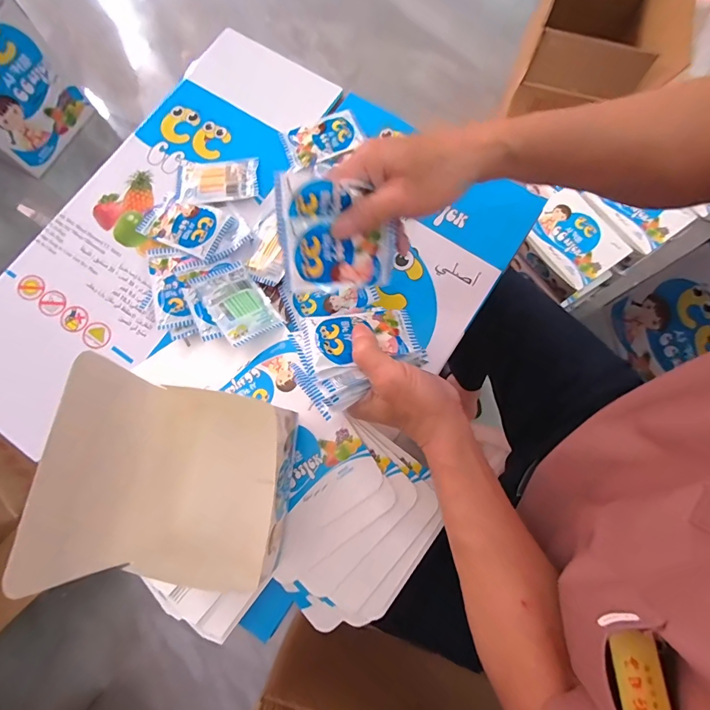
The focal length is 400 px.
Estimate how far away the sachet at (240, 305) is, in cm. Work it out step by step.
Edge pixels: (212, 270), (256, 337)
True span ~ 9.1 cm
Span in the image = sqrt((256 - 212)**2 + (337 - 270)**2) = 80 px
Depth = focal length * true span / span in the image = 400 * 9.1 / 80 = 45.5 cm
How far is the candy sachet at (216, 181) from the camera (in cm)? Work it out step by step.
Edge pixels: (176, 183), (257, 180)
True span ~ 10.3 cm
Span in the image = sqrt((257 - 176)**2 + (183 - 180)**2) = 81 px
Depth = focal length * true span / span in the image = 400 * 10.3 / 81 = 50.9 cm
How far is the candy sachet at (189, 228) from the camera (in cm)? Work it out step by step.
Edge pixels: (145, 214), (218, 237)
True span ~ 9.3 cm
Span in the image = sqrt((218 - 145)**2 + (237 - 214)**2) = 77 px
Depth = focal length * true span / span in the image = 400 * 9.3 / 77 = 48.3 cm
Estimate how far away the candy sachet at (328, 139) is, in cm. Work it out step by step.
Edge pixels: (288, 157), (360, 128)
True span ~ 10.0 cm
Span in the image = sqrt((360 - 288)**2 + (157 - 128)**2) = 78 px
Depth = focal length * true span / span in the image = 400 * 10.0 / 78 = 51.3 cm
